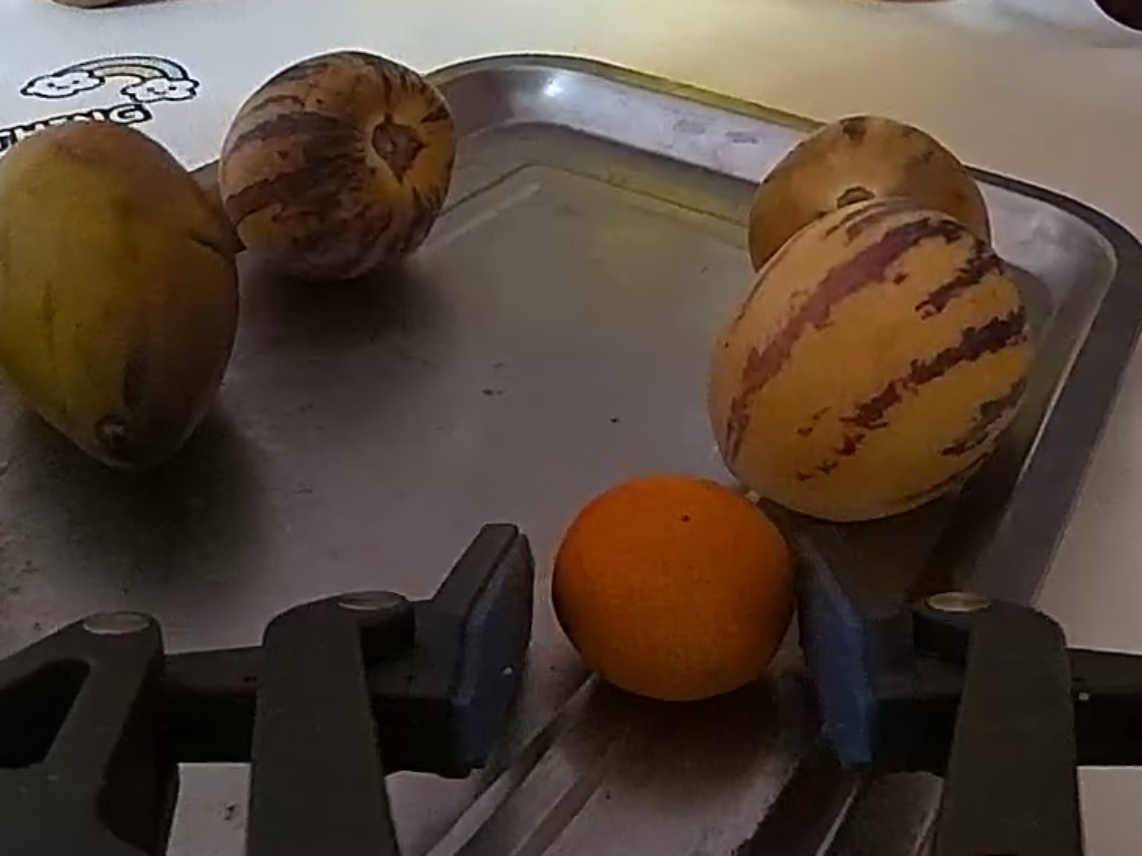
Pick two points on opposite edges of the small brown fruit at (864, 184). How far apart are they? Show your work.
Actual size ≈ 4.4 cm
Edge pixels: (752, 199), (968, 172)
Size in the image = sqrt((968 - 752)^2 + (199 - 172)^2) = 218 px
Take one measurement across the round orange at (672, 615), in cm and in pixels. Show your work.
Actual size ≈ 3.0 cm
Edge pixels: (672, 476), (672, 699)
Size in the image = 699 - 476 = 223 px
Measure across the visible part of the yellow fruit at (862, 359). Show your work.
Actual size ≈ 4.6 cm
Edge pixels: (752, 288), (997, 447)
Size in the image = sqrt((997 - 752)^2 + (447 - 288)^2) = 292 px
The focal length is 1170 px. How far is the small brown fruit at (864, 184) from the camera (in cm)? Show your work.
Depth = focal length * actual size / size in the image = 1170 * 4.4 / 218 = 23.6 cm
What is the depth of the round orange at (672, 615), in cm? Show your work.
Depth = focal length * actual size / size in the image = 1170 * 3.0 / 223 = 15.7 cm
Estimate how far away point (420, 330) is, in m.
0.237
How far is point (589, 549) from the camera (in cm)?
15.0
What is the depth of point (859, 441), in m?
0.169
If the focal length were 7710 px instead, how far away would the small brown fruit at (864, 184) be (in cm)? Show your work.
Depth = focal length * actual size / size in the image = 7710 * 4.4 / 218 = 155.6 cm
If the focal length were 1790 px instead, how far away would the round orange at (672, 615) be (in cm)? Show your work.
Depth = focal length * actual size / size in the image = 1790 * 3.0 / 223 = 24.1 cm
